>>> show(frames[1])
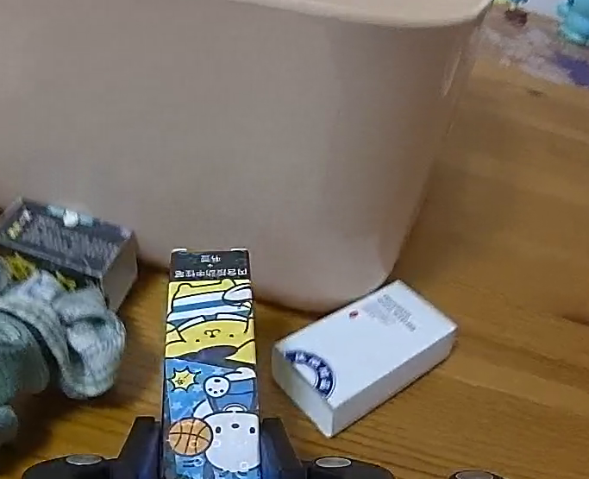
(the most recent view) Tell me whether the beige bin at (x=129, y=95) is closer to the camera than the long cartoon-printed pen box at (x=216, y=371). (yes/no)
no
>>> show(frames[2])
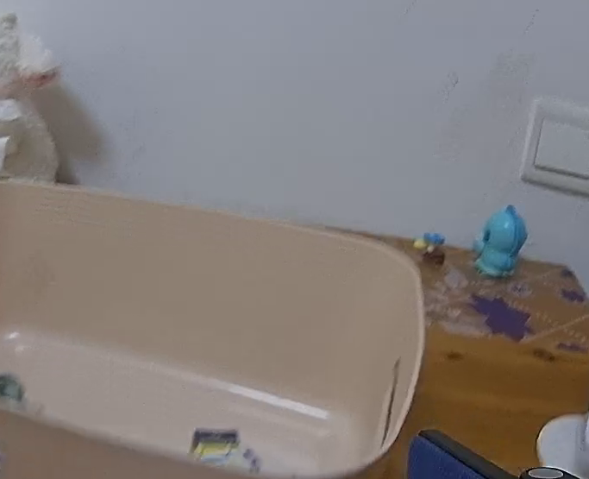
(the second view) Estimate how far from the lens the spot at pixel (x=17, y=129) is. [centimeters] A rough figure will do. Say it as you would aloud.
fifty-seven centimetres
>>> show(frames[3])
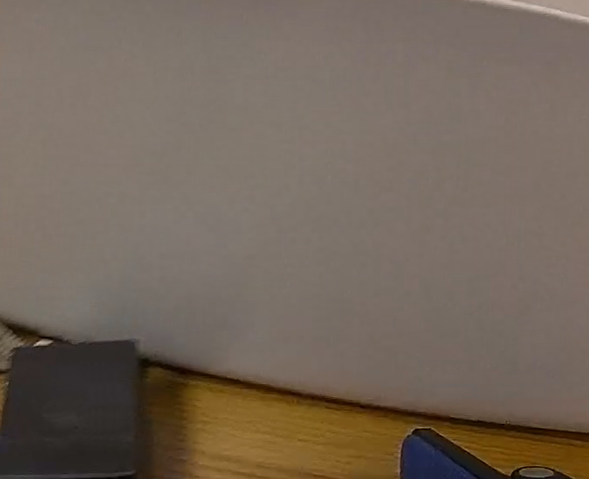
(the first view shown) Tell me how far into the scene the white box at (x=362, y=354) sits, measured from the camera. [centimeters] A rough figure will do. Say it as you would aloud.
twenty centimetres
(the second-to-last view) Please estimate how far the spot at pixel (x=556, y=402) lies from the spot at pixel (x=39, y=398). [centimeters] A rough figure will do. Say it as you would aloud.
thirty-five centimetres
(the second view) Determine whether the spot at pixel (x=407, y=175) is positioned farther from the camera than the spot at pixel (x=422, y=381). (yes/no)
yes
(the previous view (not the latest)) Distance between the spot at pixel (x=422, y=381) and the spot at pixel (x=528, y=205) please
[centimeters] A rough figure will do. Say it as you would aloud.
thirty-one centimetres
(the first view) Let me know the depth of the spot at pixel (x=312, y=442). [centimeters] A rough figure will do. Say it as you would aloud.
nineteen centimetres
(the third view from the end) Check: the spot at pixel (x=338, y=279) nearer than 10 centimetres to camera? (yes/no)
no
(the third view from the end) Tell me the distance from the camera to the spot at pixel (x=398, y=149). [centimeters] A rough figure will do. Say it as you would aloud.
nineteen centimetres
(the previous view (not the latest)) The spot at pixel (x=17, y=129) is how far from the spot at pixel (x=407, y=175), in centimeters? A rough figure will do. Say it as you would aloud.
thirty-nine centimetres
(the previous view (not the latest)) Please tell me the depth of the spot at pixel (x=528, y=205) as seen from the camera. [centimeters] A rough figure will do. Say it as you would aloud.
sixty-six centimetres
